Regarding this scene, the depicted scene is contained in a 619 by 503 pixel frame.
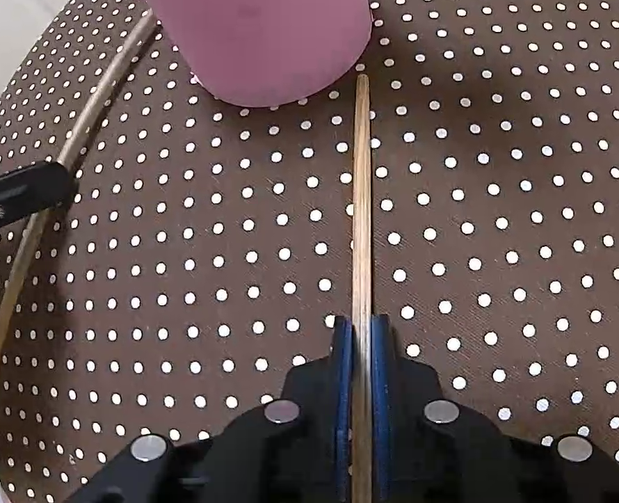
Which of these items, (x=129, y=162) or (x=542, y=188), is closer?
(x=542, y=188)

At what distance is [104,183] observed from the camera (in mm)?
162

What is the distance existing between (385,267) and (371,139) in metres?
0.04

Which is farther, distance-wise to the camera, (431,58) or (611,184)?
(431,58)

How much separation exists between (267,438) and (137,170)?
0.410ft

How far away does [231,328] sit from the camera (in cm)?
13.3

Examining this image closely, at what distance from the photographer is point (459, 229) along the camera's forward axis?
0.12 meters

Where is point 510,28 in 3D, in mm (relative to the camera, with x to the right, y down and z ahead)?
(78, -88, 141)

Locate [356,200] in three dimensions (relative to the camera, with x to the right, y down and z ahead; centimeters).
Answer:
(1.5, -1.6, 13.4)

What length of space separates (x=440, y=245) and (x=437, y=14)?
98 mm

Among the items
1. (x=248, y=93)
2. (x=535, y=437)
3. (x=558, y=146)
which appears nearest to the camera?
(x=535, y=437)

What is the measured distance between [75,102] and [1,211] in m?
0.08

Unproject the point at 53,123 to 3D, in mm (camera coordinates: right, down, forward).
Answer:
(-131, -61, 183)

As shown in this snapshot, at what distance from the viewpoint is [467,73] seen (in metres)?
0.14

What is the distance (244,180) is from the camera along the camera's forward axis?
14.6 centimetres

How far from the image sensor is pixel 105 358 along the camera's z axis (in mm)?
141

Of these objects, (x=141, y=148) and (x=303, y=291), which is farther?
(x=141, y=148)

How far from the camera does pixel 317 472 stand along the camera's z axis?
67 mm

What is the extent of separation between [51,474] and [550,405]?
7.25 inches

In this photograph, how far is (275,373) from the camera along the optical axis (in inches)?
4.95

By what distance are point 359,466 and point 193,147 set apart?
4.91 inches

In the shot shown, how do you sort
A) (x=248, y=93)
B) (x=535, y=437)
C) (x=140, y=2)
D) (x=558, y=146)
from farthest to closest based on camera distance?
(x=140, y=2)
(x=248, y=93)
(x=558, y=146)
(x=535, y=437)

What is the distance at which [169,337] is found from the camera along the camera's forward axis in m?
0.14
